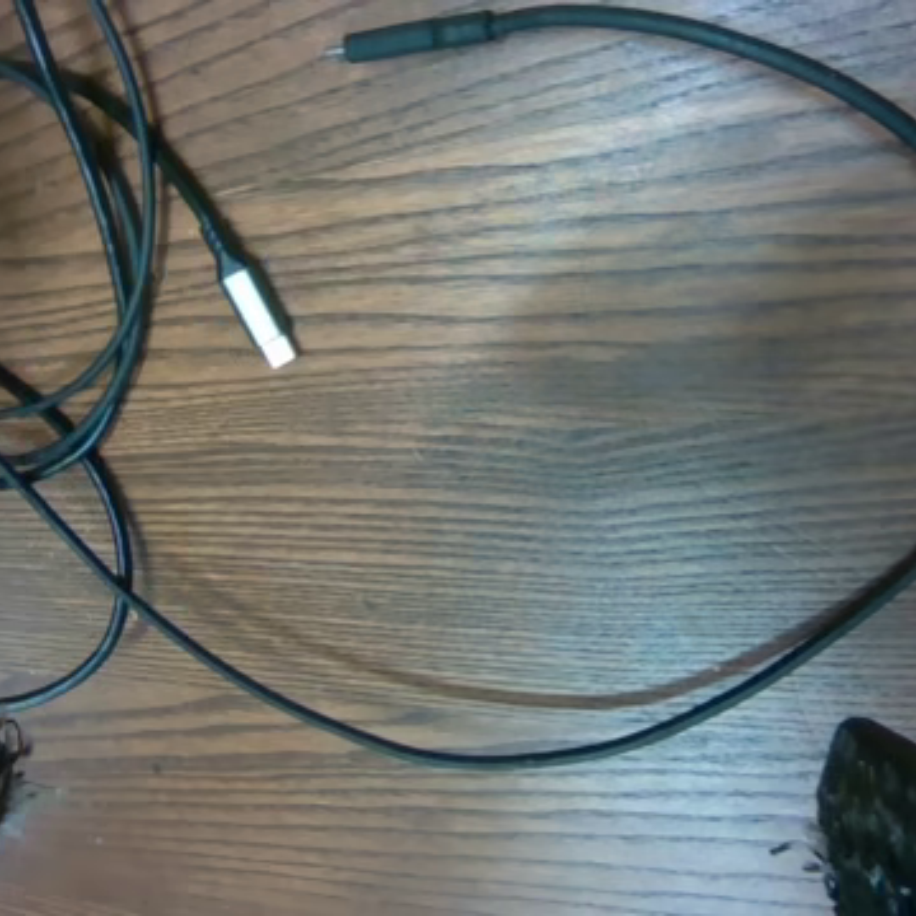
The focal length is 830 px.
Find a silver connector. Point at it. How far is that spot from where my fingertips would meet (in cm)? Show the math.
Where the fingertips would meet: pixel (423, 757), depth ≈ 9.5 cm
Silver connector: pixel (242, 291), depth ≈ 22.6 cm
Ahead = object depth - fingertip depth = 22.6 - 9.5 = 13.1 cm
Right of the fingertips ≈ -5.0 cm
Down from the fingertips ≈ -7.9 cm
Distance = sqrt(ahead^2 + right^2 + down^2) = sqrt(13.1^2 + (-5.0)^2 + (-7.9)^2) = 16.1 cm
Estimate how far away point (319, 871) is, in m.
0.31
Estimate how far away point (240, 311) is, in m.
0.23
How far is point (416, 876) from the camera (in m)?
0.29
